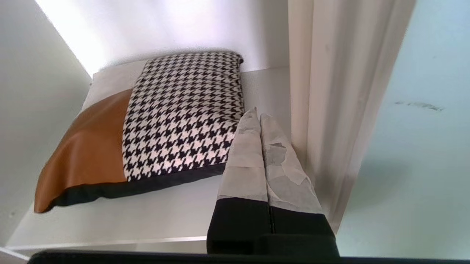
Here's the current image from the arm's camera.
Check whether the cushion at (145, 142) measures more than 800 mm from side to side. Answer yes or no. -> No
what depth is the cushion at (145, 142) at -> 395 mm
